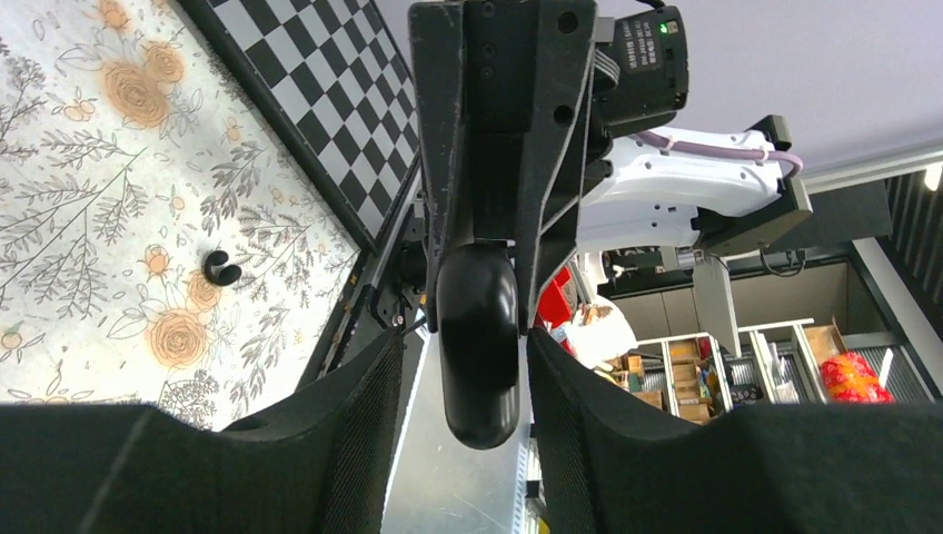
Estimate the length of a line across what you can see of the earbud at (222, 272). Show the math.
True size: about 2.6 cm
Edge pixels: (207, 256), (232, 283)
Size in pixels = sqrt((232 - 207)^2 + (283 - 256)^2) = 37 px
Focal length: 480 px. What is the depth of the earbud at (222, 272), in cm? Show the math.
Distance from the camera = focal length * true size / size in pixels = 480 * 2.6 / 37 = 33.7 cm
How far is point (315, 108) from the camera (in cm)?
47.4
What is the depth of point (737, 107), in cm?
72.2
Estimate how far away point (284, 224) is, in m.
0.434
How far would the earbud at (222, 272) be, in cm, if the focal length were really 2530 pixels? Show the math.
Distance from the camera = focal length * true size / size in pixels = 2530 * 2.6 / 37 = 177.8 cm
